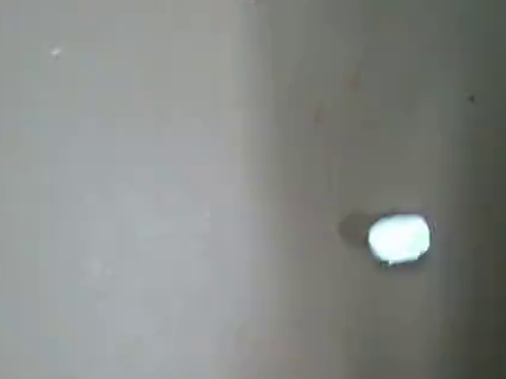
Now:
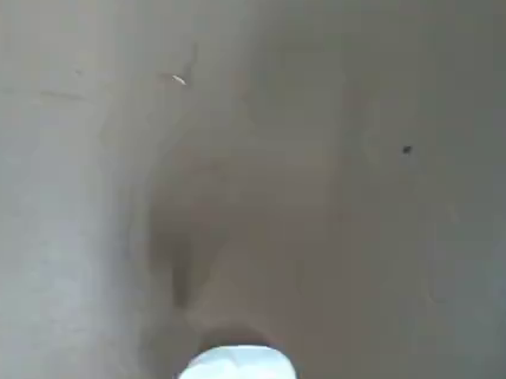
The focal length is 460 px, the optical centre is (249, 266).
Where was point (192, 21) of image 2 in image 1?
[360, 54]
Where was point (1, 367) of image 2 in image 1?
[271, 248]
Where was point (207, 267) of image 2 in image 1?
[375, 178]
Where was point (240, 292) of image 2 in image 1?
[393, 189]
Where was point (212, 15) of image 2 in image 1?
[370, 49]
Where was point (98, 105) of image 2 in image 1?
[315, 103]
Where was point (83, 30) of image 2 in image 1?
[306, 66]
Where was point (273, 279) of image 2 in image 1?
[410, 179]
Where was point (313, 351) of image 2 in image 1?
[433, 215]
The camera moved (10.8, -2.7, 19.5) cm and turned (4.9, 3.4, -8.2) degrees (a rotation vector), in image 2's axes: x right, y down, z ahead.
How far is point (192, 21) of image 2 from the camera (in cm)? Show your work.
In image 1: (360, 54)
Lens distortion: small
Without the rotation = (360, 54) rotated by (-4.9, -3.4, 8.2) degrees = (353, 117)
Parallax in x = 353 − 192 = 161 px
Pixels from centre = 353 − 249 = 104 px
Depth = (focal length × move right − pixels from centre × move ahead) / parallax = (460 × 10.8 − 104 × 19.5) / 161 = (4968 − 2028) / 161 = 2940 / 161 = 18.3 cm
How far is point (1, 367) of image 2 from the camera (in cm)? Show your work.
In image 1: (271, 248)
Lens distortion: small
Without the rotation = (271, 248) rotated by (-4.9, -3.4, 8.2) degrees = (243, 289)
Parallax in x = 243 − 1 = 242 px
Pixels from centre = 243 − 249 = -6 px
Depth = (focal length × move right − pixels from centre × move ahead) / parallax = (460 × 10.8 − (-6) × 19.5) / 242 = (4968 − (-117)) / 242 = 5085 / 242 = 21.0 cm
